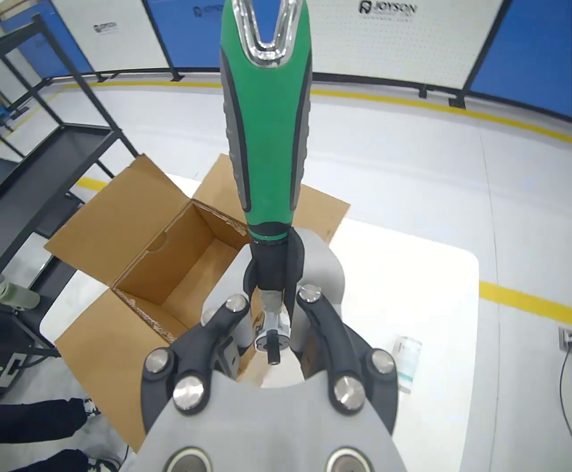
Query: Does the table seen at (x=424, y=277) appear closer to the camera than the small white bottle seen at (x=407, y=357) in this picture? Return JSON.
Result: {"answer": false}
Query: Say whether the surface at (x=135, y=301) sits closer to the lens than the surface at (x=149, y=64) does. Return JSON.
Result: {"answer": true}
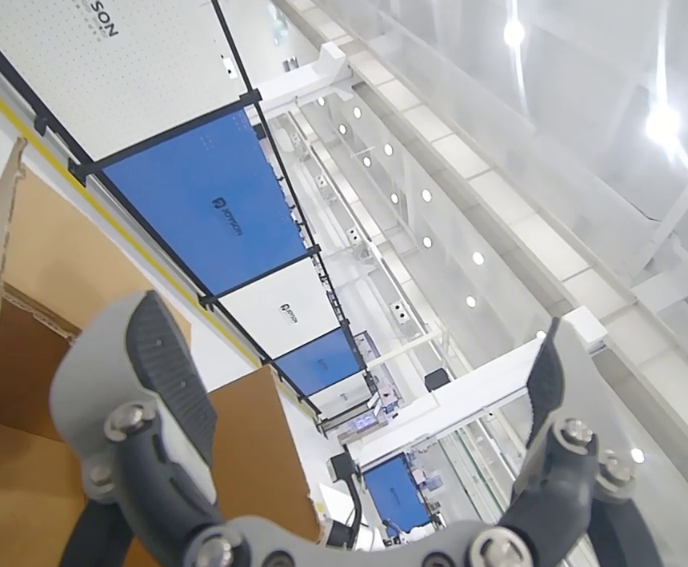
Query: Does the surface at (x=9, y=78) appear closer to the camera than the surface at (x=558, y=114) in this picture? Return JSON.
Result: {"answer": true}
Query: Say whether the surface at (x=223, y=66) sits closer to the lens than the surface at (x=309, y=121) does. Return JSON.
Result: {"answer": true}
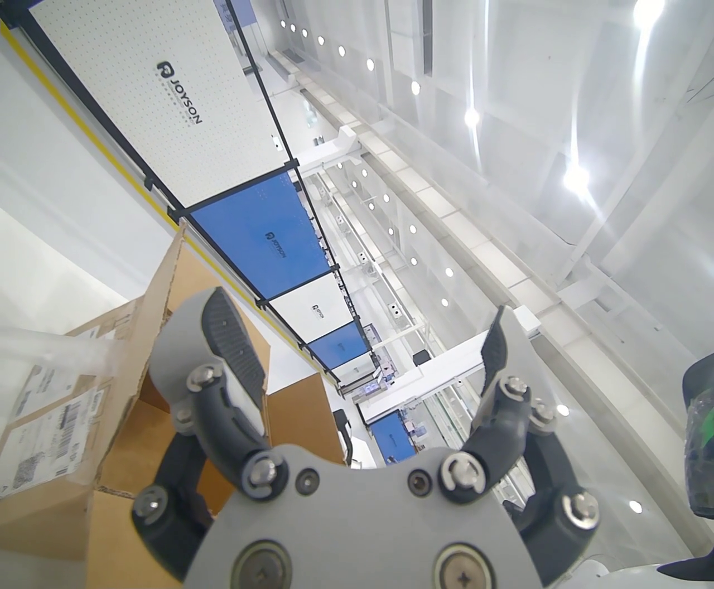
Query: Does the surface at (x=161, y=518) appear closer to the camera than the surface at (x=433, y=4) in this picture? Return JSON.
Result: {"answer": true}
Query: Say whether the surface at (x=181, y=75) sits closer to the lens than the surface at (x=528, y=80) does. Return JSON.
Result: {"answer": true}
